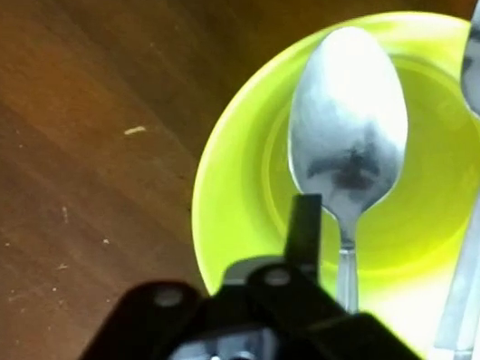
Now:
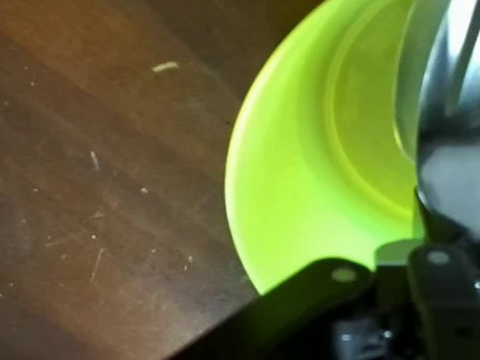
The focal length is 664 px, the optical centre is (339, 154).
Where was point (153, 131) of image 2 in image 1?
[119, 187]
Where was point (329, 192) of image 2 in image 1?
[264, 235]
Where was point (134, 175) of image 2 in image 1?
[98, 228]
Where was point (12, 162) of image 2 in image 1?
out of view
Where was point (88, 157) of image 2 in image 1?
[59, 211]
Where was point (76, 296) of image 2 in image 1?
[29, 353]
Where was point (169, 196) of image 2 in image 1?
[127, 247]
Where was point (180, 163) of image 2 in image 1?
[139, 215]
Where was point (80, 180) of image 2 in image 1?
[49, 234]
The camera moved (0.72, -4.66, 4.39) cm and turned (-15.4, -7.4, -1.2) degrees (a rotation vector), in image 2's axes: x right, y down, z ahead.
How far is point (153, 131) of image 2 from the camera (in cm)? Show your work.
Same point in image 1: (119, 187)
Lens distortion: small
With the camera's turn undone = (119, 187) rotated by (15.4, 7.4, 1.2) degrees = (208, 4)
Shift in y = 4 − 131 = -127 px
Pixels from centre = 4 − 154 = -150 px
Depth = (focal length × move down − pixels from centre × move ahead) ÷ shift = (664 × (-4.66) − (-150) × 4.39) ÷ (-127) = (-3094.24 − (-658.5)) ÷ (-127) = -2435.74 ÷ (-127) = 19.2 cm
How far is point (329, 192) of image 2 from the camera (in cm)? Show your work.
Same point in image 1: (264, 235)
Lens distortion: small
With the camera's turn undone = (264, 235) rotated by (15.4, 7.4, 1.2) degrees = (351, 55)
Shift in y = 55 − 192 = -137 px
Pixels from centre = 55 − 154 = -99 px
Depth = (focal length × move down − pixels from centre × move ahead) ÷ shift = (664 × (-4.66) − (-99) × 4.39) ÷ (-137) = (-3094.24 − (-434.61)) ÷ (-137) = -2659.63 ÷ (-137) = 19.4 cm
